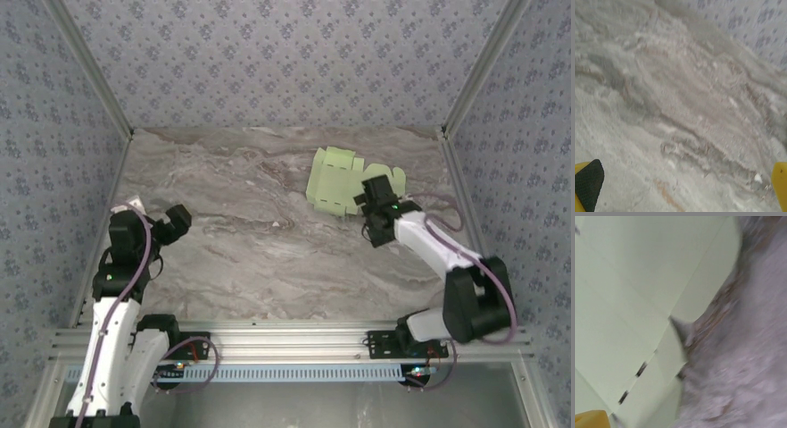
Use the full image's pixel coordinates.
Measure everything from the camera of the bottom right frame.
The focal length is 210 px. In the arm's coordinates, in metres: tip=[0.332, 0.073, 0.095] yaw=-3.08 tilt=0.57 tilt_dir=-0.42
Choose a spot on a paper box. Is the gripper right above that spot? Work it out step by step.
Paper box: pixel (618, 305)
Going straight down, the gripper lands at: (764, 366)
Gap right in the picture ≈ -0.152 m
Gap up in the picture ≈ 0.046 m
Picture right, in the arm's axes = (cos(yaw), sin(yaw)) = (cos(-3.08), sin(-3.08)) = (-0.998, -0.062)
Picture up, in the arm's axes = (-sin(yaw), cos(yaw)) = (0.062, -0.998)
Move = gap right × picture right + gap up × picture up = -0.152 × (-0.998, -0.062) + 0.046 × (0.062, -0.998) = (0.155, -0.036) m
New position = tip + move = (0.332, 0.073) + (0.155, -0.036) = (0.487, 0.037) m
Distance to move = √(0.155² + (-0.036)²) = 0.159 m
Lined up (within 0.02 m)? 0.159 ≥ 0.02, so no
